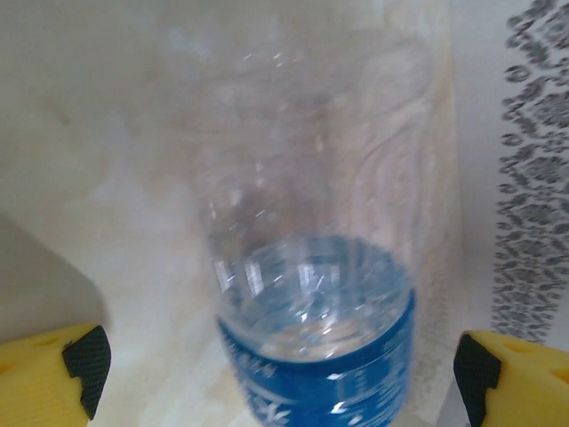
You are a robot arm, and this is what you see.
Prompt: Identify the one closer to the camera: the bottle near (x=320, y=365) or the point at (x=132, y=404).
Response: The bottle near (x=320, y=365).

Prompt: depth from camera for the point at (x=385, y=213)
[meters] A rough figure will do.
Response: 0.22m.

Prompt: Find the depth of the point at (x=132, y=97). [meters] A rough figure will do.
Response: 0.09m.

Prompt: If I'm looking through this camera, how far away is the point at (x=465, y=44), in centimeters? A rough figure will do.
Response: 24cm.

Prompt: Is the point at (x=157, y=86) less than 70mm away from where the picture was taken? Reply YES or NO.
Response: NO.

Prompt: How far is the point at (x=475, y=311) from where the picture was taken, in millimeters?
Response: 540mm.

